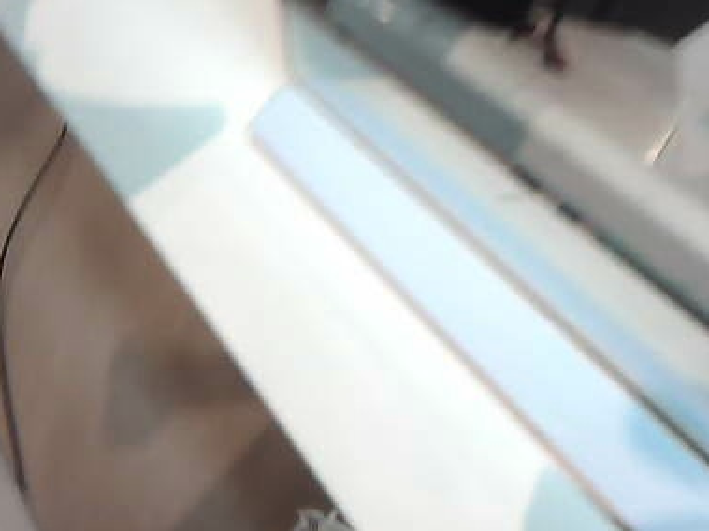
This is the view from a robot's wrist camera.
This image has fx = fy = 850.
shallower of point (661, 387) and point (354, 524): Point (661, 387)
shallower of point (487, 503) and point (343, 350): Point (487, 503)
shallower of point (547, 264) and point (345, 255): Point (547, 264)
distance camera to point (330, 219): 8.6 inches
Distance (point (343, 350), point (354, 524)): 1.6 inches
